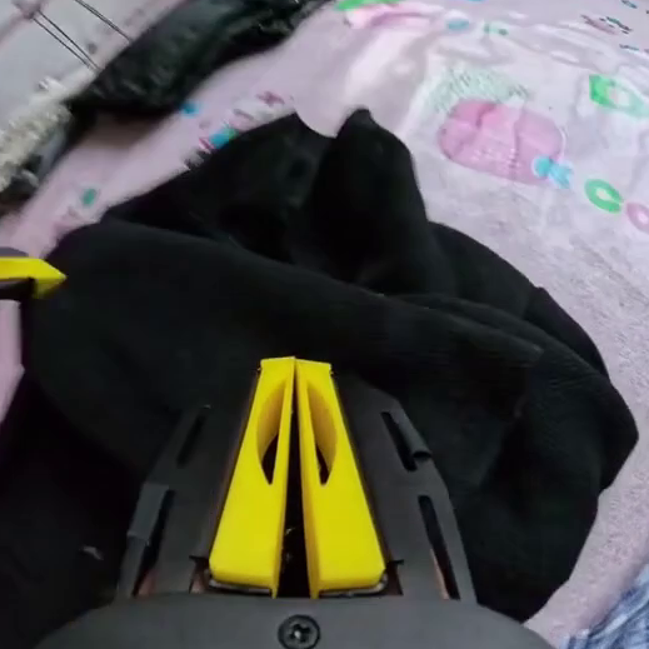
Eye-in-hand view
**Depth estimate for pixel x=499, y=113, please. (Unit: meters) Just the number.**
0.35

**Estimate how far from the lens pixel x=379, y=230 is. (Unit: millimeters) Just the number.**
248

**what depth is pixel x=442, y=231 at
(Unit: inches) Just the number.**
10

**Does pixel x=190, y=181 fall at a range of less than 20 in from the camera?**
yes

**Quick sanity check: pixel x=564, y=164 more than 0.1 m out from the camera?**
yes

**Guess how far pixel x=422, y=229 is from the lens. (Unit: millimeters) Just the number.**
237

